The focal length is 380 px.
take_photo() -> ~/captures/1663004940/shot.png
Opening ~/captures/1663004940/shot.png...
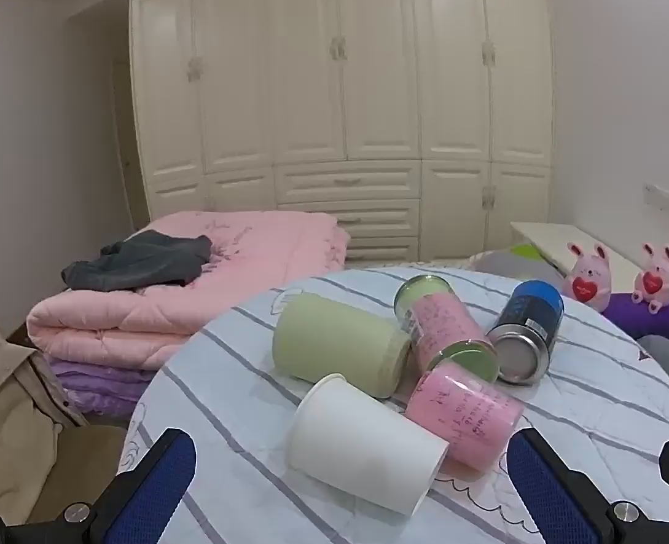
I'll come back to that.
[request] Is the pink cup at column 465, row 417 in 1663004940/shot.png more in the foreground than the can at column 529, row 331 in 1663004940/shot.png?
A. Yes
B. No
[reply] A
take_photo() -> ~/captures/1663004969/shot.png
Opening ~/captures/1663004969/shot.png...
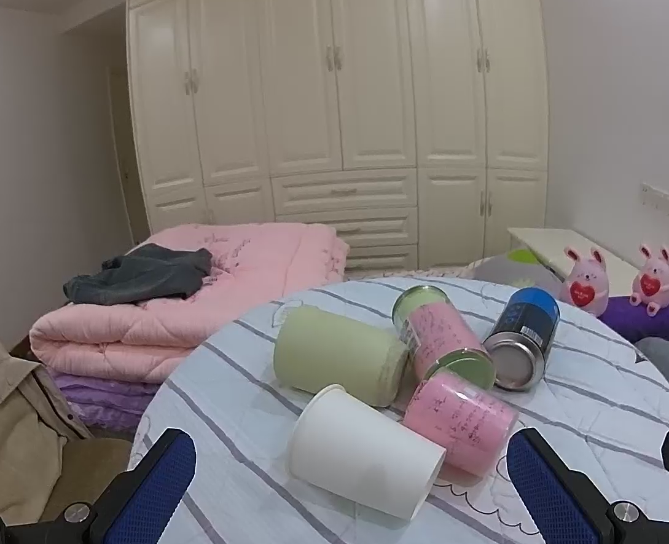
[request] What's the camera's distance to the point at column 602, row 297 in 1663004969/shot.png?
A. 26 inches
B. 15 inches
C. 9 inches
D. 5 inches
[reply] A
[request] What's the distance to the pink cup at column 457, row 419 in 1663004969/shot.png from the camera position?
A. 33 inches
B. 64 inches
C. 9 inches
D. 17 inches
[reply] C
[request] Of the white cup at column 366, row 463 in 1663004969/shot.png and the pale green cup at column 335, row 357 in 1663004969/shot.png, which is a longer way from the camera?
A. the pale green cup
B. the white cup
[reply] A
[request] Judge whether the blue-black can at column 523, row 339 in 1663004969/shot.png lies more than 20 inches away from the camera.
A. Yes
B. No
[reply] B
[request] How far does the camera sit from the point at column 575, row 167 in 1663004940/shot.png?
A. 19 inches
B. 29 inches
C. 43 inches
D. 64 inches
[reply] D
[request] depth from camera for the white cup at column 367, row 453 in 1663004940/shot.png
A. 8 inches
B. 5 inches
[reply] A
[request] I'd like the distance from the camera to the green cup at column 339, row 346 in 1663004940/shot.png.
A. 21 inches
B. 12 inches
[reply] B
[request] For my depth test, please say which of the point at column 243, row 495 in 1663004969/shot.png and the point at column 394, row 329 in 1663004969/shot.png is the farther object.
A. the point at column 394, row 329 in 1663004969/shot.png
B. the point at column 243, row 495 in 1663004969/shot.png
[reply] A
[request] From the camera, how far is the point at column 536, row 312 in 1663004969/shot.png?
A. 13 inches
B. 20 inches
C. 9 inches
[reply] A
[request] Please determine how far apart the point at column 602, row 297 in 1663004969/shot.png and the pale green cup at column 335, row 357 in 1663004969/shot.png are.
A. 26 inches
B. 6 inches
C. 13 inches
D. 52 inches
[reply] A
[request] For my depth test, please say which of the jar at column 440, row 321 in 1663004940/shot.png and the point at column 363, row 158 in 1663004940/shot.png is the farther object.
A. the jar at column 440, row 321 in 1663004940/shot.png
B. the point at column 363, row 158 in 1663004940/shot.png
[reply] B
